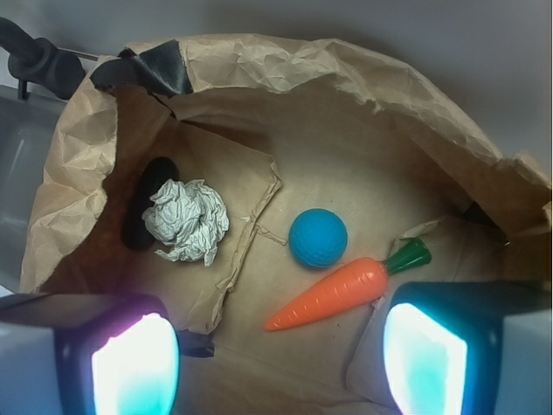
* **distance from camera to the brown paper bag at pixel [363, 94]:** 5.1 in
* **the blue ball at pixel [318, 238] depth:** 7.2 in
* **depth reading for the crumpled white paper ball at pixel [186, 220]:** 7.0 in
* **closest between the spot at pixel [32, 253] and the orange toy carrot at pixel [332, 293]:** The spot at pixel [32, 253]
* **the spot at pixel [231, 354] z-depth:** 8.3 in
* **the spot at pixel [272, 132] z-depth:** 8.7 in
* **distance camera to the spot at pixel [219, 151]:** 8.8 in
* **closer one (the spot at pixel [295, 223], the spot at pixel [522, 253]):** The spot at pixel [522, 253]
